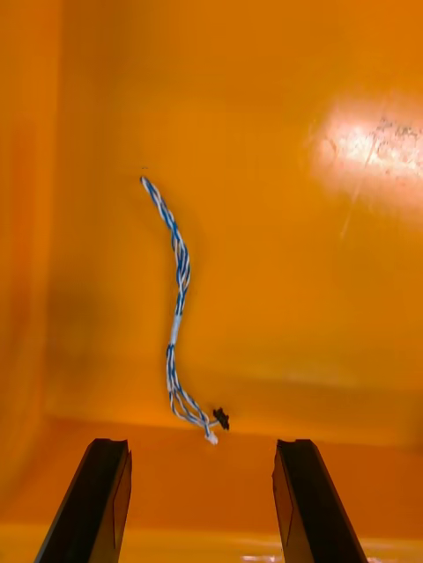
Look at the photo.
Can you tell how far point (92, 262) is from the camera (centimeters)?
About 18.6 cm
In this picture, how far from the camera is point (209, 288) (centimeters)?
About 19.8 cm
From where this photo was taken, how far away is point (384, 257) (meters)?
About 0.200 m
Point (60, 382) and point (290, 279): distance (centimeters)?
About 15.1 cm
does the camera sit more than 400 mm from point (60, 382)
No
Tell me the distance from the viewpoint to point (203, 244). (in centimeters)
About 18.8 cm
